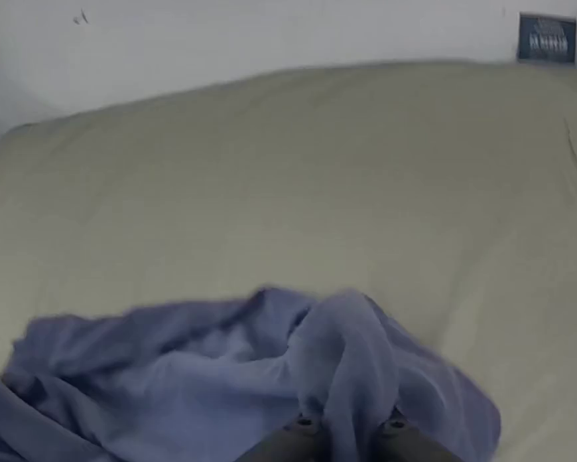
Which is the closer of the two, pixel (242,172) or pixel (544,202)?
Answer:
pixel (544,202)
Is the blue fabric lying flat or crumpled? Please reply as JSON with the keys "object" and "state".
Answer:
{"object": "blue fabric", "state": "crumpled"}
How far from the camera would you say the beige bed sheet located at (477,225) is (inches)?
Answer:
13.7
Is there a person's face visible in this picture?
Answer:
No, there is no face visible in the picture.
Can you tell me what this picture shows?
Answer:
A dark two-fingered gripper is at a bunched-up blue cloth lying on a beige fabric-covered surface, with a pale white area behind it.
